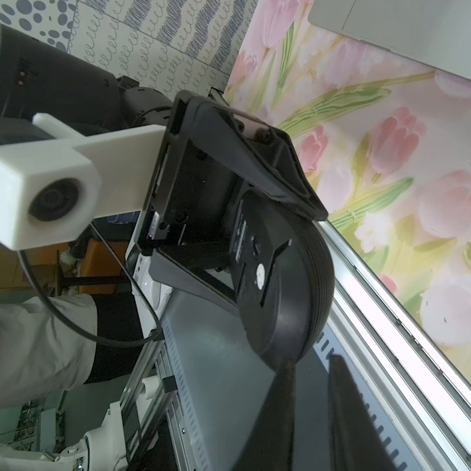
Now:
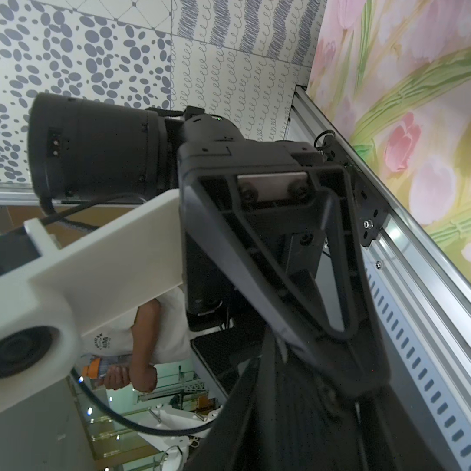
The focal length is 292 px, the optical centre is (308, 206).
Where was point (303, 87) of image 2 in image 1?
[218, 90]
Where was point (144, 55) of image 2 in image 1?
[36, 12]
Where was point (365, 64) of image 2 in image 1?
[284, 80]
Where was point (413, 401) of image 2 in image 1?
[311, 364]
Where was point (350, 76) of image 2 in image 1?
[269, 88]
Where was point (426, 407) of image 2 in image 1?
[322, 365]
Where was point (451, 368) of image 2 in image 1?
[343, 326]
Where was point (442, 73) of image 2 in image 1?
[346, 98]
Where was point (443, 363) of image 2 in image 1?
[337, 324]
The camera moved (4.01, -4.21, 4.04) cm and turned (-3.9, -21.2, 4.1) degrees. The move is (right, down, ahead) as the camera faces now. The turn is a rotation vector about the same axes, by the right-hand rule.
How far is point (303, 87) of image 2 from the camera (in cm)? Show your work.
Same point in image 1: (218, 90)
Lens distortion: small, but non-square pixels can throw off triangulation
Depth by eye ≈ 65.8 cm
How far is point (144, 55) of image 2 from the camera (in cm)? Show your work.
Same point in image 1: (36, 12)
Lens distortion: small, but non-square pixels can throw off triangulation
Depth by eye ≈ 53.3 cm
